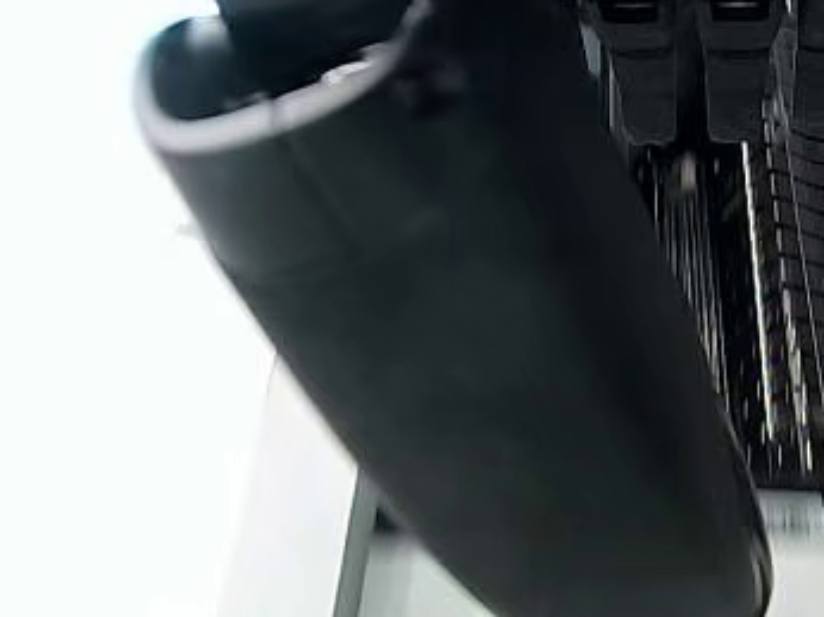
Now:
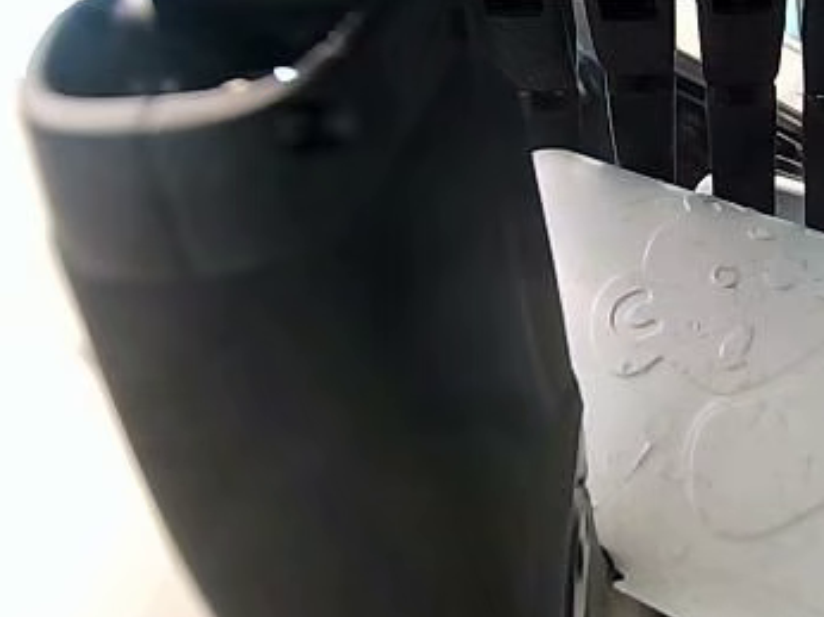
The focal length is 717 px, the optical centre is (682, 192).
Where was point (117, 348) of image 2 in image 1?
on the gripper
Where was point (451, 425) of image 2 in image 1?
on the gripper
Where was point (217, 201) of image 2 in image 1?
on the gripper
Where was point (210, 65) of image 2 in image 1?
on the gripper
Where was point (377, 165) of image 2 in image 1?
on the gripper
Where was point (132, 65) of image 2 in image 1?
on the gripper
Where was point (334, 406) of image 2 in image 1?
on the gripper
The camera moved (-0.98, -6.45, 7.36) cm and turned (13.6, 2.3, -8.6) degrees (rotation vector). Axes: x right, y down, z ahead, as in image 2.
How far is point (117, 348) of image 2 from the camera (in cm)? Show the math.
In image 1: it moves with the camera, so can't triangulate
Depth by eye ~ 4.7 cm
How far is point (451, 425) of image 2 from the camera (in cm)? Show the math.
In image 1: it moves with the camera, so can't triangulate
Depth by eye ~ 5.5 cm
